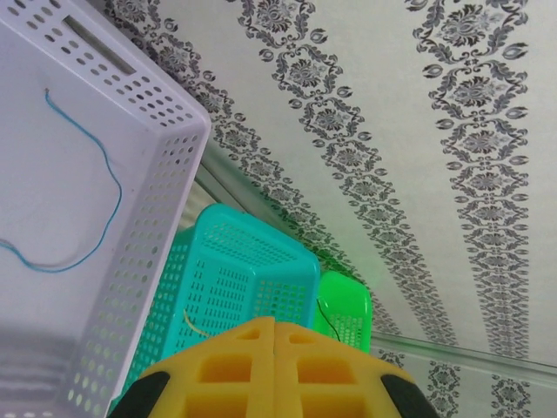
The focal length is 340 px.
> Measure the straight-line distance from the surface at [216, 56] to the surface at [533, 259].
47.2 centimetres
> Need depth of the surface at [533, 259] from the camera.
45.0 centimetres
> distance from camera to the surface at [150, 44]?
35.2 centimetres
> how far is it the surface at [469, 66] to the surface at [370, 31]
8.3 centimetres
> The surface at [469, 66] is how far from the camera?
26.7 centimetres
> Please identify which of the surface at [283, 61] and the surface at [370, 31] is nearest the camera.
the surface at [370, 31]
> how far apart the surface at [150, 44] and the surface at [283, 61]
14.4 centimetres
